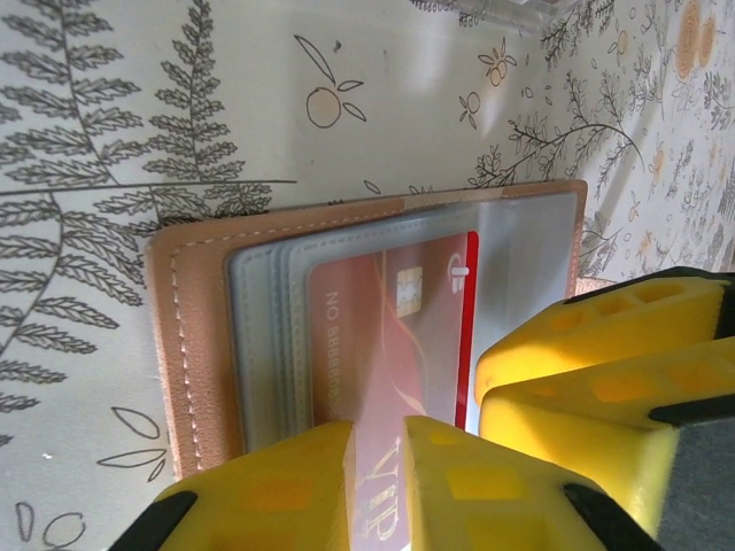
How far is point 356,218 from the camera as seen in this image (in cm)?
9.8

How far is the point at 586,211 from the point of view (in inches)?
7.64

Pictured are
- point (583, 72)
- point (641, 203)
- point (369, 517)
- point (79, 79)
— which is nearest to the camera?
point (79, 79)

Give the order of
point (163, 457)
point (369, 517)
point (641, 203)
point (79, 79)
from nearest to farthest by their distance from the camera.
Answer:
point (79, 79) → point (163, 457) → point (369, 517) → point (641, 203)

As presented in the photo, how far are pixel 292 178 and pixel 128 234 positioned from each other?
0.105ft

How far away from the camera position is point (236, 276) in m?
0.08

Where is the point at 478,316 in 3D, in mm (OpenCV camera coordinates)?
(32, 12, 133)

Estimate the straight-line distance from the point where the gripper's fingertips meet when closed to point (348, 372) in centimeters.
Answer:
1.5

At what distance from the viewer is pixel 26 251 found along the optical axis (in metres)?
0.06

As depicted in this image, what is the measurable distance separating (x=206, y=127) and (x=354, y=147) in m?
0.03

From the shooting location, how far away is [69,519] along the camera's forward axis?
73 mm

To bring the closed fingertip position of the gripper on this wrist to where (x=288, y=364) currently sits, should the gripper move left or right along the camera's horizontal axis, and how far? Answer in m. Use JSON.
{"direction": "left", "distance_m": 0.018}

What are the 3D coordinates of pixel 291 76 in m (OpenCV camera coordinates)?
(-0.015, -0.038, 0.084)

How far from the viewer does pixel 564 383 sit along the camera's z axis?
9.4cm

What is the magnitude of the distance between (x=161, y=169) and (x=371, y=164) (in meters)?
0.05

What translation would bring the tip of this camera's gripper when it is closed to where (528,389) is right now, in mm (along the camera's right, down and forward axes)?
(32, -10, 2)

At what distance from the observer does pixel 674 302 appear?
0.360ft

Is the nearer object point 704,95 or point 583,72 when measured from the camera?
point 583,72

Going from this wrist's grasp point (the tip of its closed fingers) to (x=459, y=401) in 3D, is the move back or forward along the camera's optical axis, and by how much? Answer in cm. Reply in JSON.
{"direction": "forward", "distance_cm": 3.8}

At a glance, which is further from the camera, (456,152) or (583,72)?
(583,72)

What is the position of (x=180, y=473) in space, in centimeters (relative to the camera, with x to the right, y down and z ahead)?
(-3.4, 3.6, 8.0)

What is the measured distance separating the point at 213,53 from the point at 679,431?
3.82 inches

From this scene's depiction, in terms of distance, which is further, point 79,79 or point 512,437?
point 512,437

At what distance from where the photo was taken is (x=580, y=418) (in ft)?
0.26

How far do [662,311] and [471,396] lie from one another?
0.185 ft

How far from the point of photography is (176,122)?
0.07 m

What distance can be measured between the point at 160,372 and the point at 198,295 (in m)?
0.02
